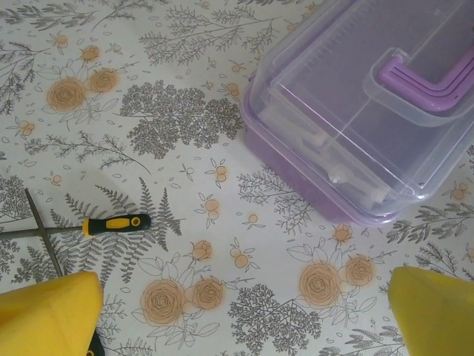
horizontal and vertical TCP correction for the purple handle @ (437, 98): 13 cm to the right, 4 cm up.
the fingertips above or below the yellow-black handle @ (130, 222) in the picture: Below.
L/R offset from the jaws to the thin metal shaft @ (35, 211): 20 cm to the left.
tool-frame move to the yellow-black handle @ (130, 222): 10 cm to the left, 8 cm down, 15 cm forward.
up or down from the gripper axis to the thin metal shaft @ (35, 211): Down.
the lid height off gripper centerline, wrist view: 4 cm up.
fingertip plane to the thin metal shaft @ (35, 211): 16 cm.
